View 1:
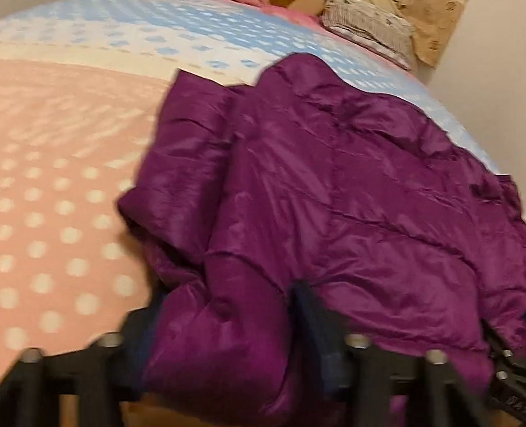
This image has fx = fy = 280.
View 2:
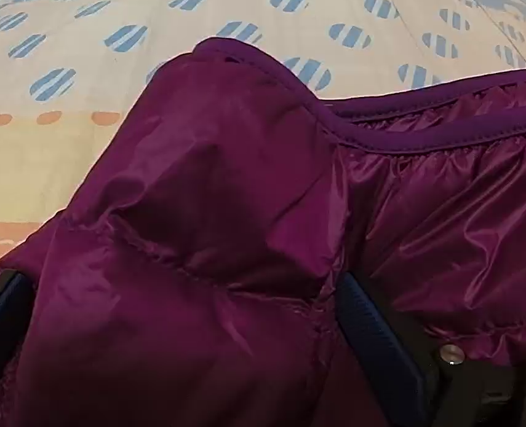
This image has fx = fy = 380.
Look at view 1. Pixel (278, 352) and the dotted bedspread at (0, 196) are 17.1 cm apart.
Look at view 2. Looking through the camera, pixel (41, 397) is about 6.9 cm away.
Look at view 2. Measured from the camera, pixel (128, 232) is 9.2 cm away.
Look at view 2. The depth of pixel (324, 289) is 11.3 cm.
